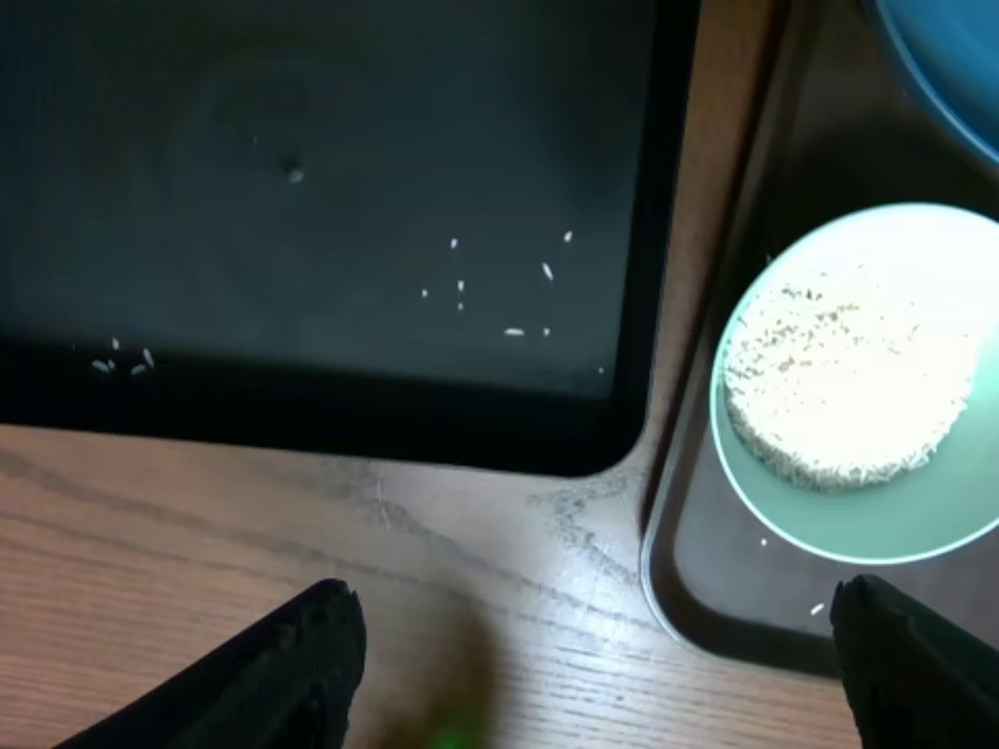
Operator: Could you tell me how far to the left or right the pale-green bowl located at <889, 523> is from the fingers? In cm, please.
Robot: My estimate is 10.9 cm right.
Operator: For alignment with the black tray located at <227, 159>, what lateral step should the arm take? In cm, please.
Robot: Around 13.1 cm left.
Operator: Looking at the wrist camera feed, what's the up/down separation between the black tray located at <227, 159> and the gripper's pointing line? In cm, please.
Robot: Target offset 3.6 cm up.
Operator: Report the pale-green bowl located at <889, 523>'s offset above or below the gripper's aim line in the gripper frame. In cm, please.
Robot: Move 8.4 cm down.
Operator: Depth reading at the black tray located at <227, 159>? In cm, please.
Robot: Its depth is about 24.2 cm.
